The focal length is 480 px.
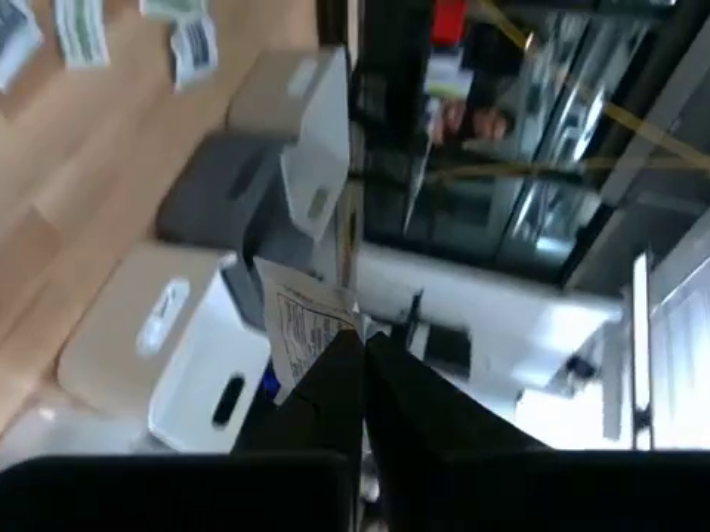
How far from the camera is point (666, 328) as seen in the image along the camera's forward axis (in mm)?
3779

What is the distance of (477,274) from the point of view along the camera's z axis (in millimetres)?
4525

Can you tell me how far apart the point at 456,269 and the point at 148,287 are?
4364 millimetres

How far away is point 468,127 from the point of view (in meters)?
3.587

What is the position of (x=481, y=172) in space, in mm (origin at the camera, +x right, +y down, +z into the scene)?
(984, -736, 3861)

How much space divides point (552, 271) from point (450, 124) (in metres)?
1.659

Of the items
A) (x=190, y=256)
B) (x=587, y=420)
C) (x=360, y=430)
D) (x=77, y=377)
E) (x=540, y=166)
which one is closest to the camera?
(x=360, y=430)

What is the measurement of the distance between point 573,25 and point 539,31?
19.4 cm

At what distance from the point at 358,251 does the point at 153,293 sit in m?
4.397

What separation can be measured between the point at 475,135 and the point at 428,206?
0.821 metres

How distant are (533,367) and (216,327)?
15.791ft

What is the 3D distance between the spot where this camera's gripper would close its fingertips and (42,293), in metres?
0.259

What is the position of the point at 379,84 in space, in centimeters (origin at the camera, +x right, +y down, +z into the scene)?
(14.3, -109.9, 294.4)

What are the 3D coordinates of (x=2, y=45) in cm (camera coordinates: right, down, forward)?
(-17.0, -10.7, 22.0)

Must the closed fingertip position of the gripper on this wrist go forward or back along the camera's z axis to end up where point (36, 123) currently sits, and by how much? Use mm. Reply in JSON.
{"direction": "forward", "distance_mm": 139}

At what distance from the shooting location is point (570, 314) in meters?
4.453

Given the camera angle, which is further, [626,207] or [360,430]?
[626,207]

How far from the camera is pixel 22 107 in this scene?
0.239 m

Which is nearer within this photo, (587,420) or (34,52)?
(34,52)

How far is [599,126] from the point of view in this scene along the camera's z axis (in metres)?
3.420

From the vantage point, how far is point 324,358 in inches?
3.51

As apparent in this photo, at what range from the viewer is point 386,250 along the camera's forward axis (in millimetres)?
4675

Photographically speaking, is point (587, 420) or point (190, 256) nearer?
point (190, 256)

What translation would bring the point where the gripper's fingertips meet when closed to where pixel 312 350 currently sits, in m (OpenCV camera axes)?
(-0.014, 0.003, 0.017)

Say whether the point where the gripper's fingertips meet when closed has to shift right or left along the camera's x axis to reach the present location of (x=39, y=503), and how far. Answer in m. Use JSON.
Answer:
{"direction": "left", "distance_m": 0.027}

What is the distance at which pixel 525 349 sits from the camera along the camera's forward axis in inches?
187.13

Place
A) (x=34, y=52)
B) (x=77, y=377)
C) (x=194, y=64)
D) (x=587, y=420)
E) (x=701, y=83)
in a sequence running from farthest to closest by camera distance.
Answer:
1. (x=587, y=420)
2. (x=701, y=83)
3. (x=194, y=64)
4. (x=77, y=377)
5. (x=34, y=52)
